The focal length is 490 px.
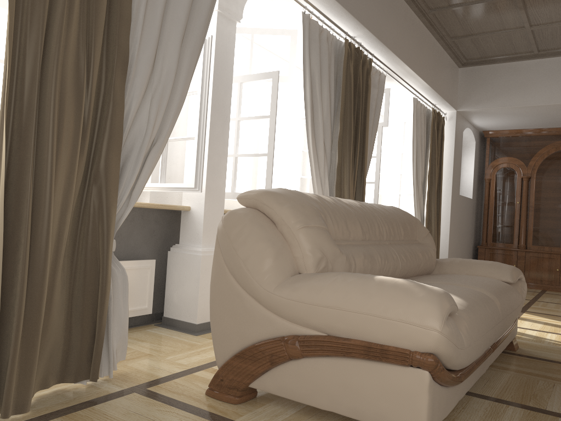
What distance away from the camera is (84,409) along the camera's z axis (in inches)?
71.3

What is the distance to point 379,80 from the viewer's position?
450 centimetres

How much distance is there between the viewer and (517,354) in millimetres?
3069

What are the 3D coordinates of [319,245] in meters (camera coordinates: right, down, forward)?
(0.16, 0.14, 2.01)

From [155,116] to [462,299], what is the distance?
160 centimetres

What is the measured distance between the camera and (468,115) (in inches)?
256

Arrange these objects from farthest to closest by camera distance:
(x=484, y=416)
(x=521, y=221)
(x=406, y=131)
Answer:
(x=521, y=221), (x=406, y=131), (x=484, y=416)

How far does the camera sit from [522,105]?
5850mm

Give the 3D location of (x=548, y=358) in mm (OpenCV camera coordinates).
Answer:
(1668, 918, 3022)

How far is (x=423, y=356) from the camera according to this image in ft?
5.10

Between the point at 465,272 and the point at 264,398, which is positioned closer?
the point at 264,398

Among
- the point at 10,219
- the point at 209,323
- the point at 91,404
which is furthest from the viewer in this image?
the point at 209,323

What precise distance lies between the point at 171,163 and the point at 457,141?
171 inches

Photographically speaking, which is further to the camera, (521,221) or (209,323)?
(521,221)

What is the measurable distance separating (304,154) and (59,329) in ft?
11.4

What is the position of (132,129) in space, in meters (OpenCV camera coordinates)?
(-0.69, -0.38, 2.26)

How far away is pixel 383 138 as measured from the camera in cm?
680

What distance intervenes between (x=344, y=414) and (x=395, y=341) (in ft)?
1.10

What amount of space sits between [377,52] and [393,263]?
245 centimetres

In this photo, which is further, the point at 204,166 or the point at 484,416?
the point at 204,166

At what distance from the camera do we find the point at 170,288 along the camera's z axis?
126 inches

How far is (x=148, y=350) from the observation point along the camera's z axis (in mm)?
2626

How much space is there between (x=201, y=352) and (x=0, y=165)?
144cm
